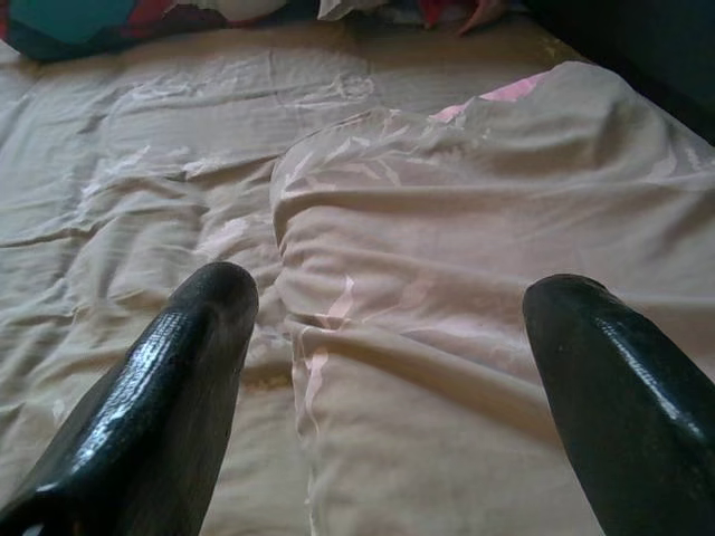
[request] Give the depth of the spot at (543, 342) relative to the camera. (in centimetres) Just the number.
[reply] 9.5
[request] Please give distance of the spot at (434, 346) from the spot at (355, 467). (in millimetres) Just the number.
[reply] 82
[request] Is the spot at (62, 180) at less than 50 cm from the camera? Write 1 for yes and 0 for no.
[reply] 0
